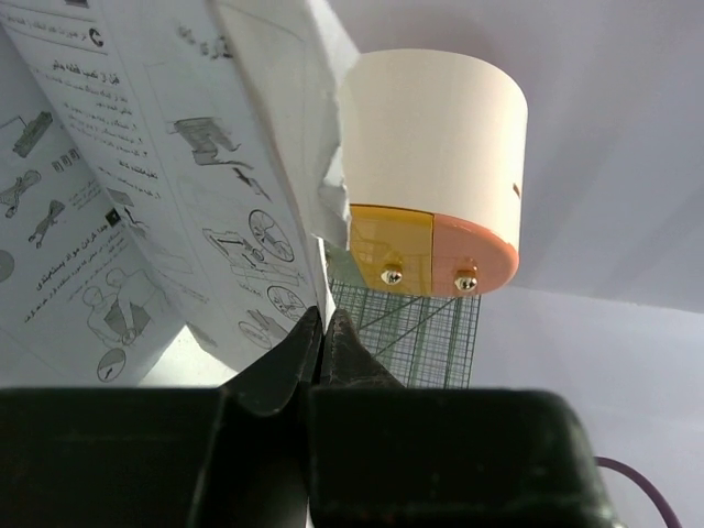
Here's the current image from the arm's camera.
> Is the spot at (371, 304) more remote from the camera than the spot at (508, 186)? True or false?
true
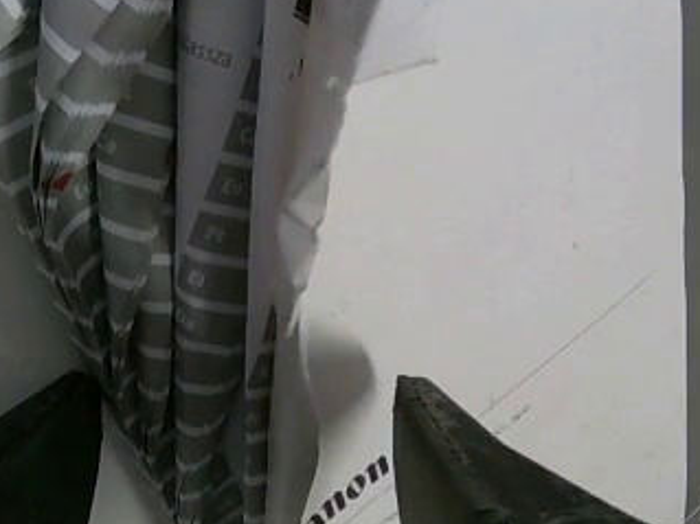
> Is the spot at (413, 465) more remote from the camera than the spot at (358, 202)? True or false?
false
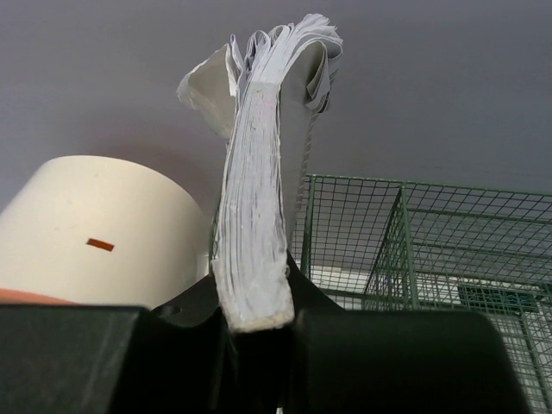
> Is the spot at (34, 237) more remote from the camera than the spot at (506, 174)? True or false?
false
